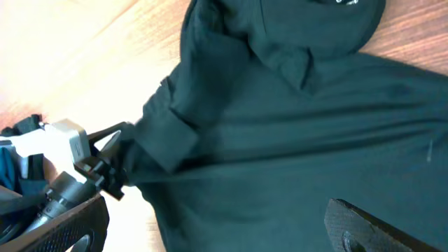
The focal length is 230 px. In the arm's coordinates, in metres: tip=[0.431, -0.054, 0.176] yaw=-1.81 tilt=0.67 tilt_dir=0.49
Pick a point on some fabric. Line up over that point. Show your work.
Fabric: at (291, 122)
Going straight down, the gripper lands at: (299, 163)
Gap right in the image ~ -0.007 m
Gap up in the image ~ 0.048 m
Image right, in the arm's axes = (cos(yaw), sin(yaw)) = (cos(-1.81), sin(-1.81)) = (-0.237, -0.972)
Image up, in the arm's axes = (-sin(yaw), cos(yaw)) = (0.972, -0.237)
Move = gap right * image right + gap up * image up = -0.007 * (-0.237, -0.972) + 0.048 * (0.972, -0.237) = (0.048, -0.005) m
New position = tip + move = (0.431, -0.054) + (0.048, -0.005) = (0.479, -0.059) m
Length of the move = sqrt(0.048**2 + (-0.005)**2) = 0.048 m
Lined up already (within 0.02 m)? 0.048 >= 0.02, so no
